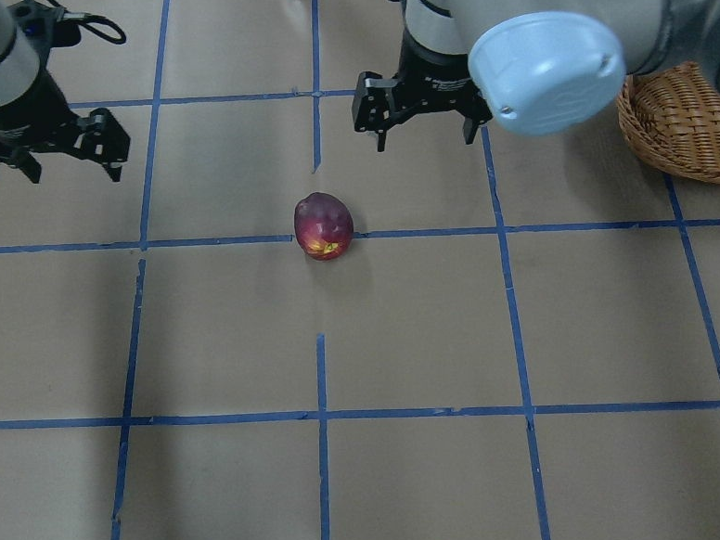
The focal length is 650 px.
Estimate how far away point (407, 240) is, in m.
0.87
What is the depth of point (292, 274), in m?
0.86
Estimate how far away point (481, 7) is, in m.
0.38
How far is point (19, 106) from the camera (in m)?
0.55
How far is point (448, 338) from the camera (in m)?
0.82
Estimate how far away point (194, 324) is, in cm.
84.1
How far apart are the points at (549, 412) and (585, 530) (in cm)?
13.0
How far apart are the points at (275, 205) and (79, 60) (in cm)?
41.9
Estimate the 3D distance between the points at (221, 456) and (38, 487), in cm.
21.9
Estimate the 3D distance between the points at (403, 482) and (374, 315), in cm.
20.4
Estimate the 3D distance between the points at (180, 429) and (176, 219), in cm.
28.8
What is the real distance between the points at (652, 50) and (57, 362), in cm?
73.8
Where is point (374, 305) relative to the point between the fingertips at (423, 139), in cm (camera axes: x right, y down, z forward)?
-3.5, 18.9, 15.8
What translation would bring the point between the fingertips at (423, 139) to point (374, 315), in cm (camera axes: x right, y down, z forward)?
-3.5, 20.0, 15.1
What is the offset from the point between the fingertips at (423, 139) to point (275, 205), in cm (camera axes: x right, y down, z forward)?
-16.6, 5.5, 22.7
